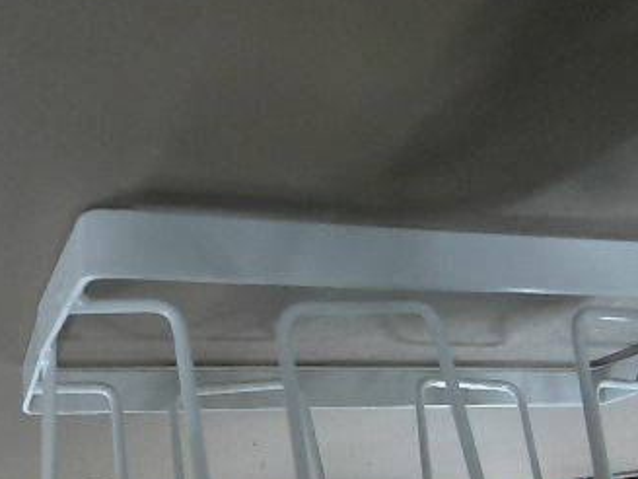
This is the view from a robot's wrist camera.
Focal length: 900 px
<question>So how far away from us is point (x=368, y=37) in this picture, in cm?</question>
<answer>13.4 cm</answer>
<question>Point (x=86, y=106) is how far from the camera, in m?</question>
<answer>0.142 m</answer>
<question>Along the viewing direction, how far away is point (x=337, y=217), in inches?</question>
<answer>7.7 in</answer>
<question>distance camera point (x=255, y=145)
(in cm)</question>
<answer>16.1 cm</answer>
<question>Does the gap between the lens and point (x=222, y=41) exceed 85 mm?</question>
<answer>yes</answer>
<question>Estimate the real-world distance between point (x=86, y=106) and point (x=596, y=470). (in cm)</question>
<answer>16.5 cm</answer>
